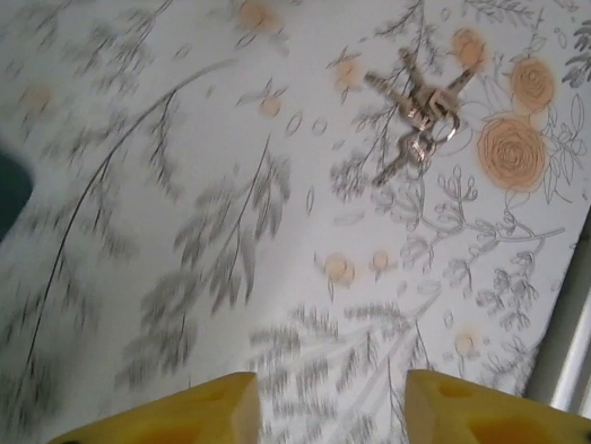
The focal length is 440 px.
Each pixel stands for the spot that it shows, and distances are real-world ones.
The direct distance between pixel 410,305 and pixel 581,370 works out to 0.095 m.
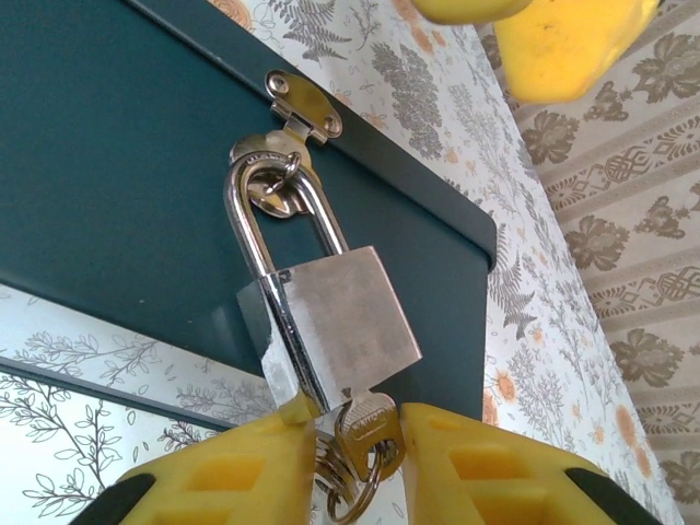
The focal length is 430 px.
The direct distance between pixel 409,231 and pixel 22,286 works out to 0.089 m.
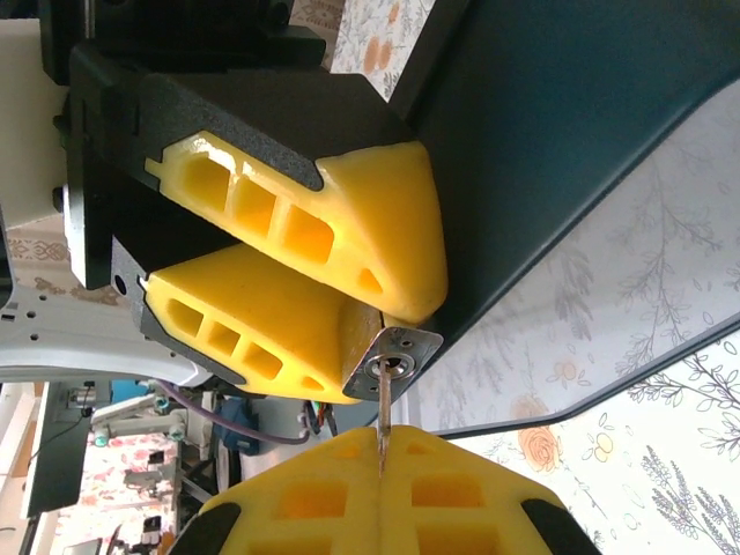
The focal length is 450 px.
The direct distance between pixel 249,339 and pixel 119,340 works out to 0.349 m.
